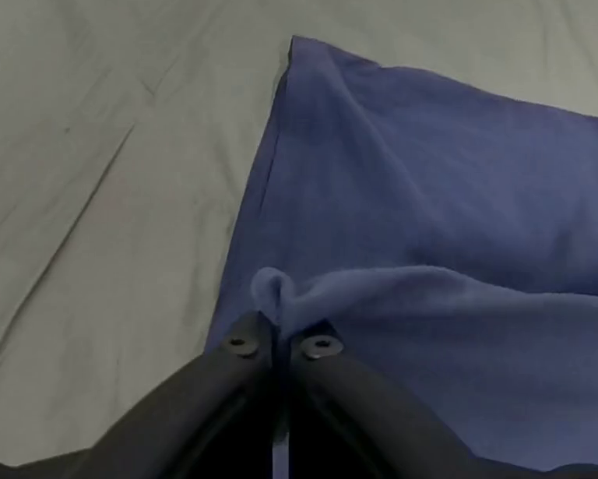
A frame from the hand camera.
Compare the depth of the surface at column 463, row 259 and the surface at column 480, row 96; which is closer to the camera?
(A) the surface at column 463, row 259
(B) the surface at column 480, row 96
(A) the surface at column 463, row 259
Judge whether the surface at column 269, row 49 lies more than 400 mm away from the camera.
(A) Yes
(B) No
(B) No
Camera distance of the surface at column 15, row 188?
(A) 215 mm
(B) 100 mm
(A) 215 mm
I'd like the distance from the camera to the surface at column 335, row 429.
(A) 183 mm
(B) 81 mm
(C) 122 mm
(B) 81 mm
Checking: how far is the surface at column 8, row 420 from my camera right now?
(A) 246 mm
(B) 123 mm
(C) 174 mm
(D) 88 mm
(C) 174 mm
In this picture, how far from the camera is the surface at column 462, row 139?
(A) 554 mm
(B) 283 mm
(B) 283 mm
